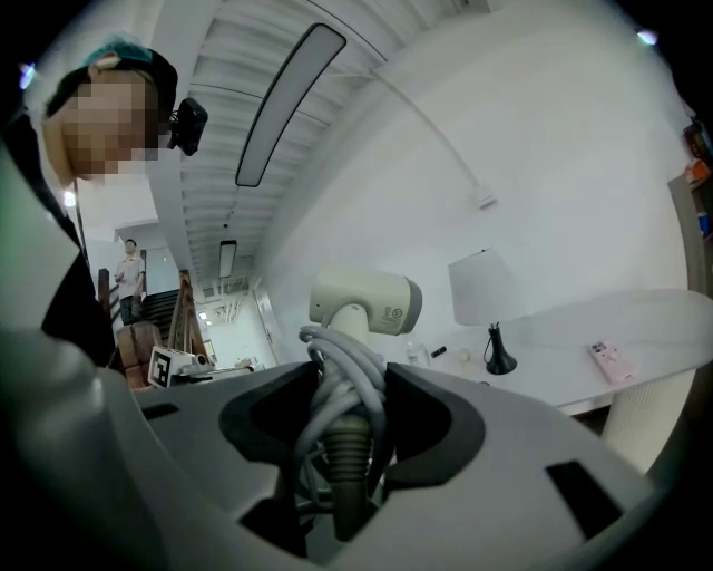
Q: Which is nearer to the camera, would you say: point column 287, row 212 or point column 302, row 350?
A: Point column 287, row 212
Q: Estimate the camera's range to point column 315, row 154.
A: 1.21 meters
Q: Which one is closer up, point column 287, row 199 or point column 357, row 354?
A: Point column 357, row 354
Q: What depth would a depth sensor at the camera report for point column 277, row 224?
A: 1.75 meters
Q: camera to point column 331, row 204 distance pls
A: 1.19 meters
